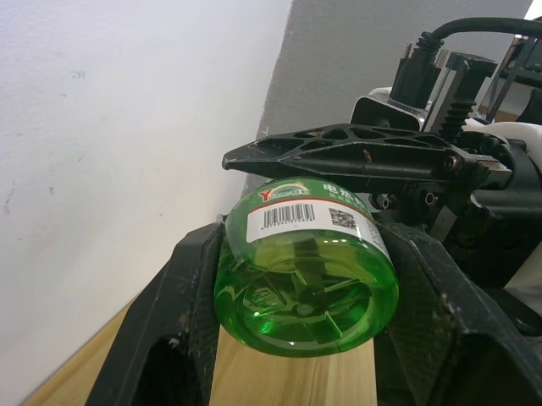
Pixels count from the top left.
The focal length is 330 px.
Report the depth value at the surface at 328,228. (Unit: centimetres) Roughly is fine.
Roughly 7 cm from the viewpoint.
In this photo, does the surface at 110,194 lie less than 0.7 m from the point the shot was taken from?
yes
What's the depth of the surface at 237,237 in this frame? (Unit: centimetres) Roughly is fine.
Approximately 8 cm.
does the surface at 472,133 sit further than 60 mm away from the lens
yes
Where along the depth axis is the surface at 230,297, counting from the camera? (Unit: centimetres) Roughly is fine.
The surface at 230,297 sits about 8 cm away.
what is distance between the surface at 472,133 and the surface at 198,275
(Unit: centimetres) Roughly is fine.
They're about 11 cm apart.
